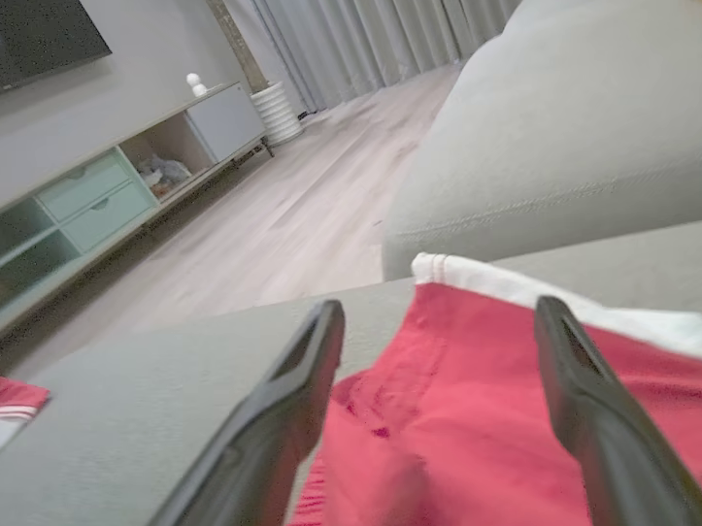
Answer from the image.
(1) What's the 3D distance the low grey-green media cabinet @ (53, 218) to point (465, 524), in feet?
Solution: 7.7 feet
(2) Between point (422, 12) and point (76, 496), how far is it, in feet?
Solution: 12.2 feet
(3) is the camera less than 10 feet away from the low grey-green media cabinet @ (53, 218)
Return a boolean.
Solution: true
